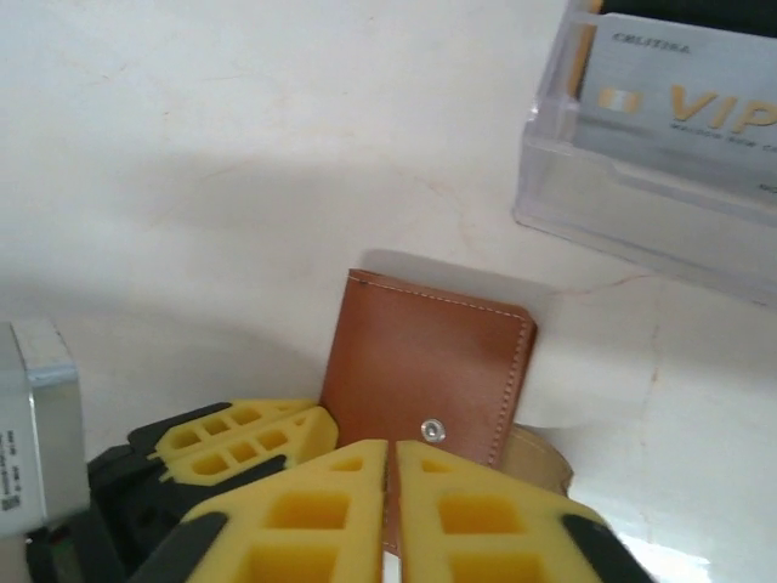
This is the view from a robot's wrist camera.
The pale card at <680, 107> sits 12.7 centimetres from the gripper's fingertips.
Along the gripper's pointing direction, the snap stud at <432, 430> lies ahead of the fingertips by 6.6 centimetres.
The snap stud at <432, 430> lies to the gripper's right.
